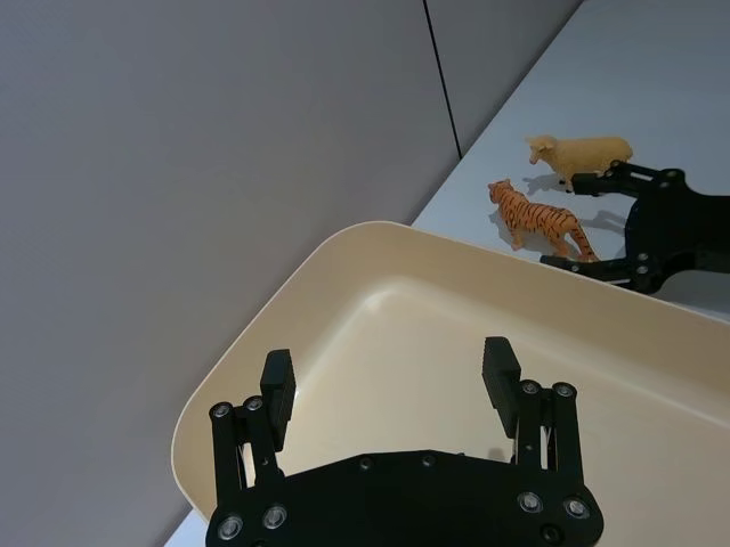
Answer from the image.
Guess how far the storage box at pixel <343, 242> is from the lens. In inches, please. approx. 14.7 inches
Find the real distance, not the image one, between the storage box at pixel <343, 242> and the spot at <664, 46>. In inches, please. approx. 20.6 inches
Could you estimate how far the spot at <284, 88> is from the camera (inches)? approx. 11.9 inches
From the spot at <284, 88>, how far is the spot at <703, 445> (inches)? approx. 13.8 inches
